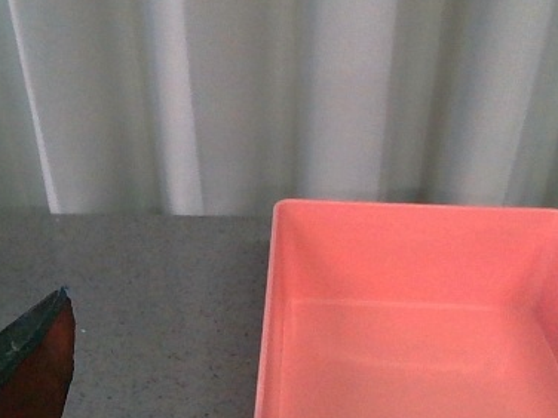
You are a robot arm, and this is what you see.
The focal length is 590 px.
Q1. What is the separation between the fingertips and the salmon-pink bin at pixel 425,393?
A1. 0.401 metres

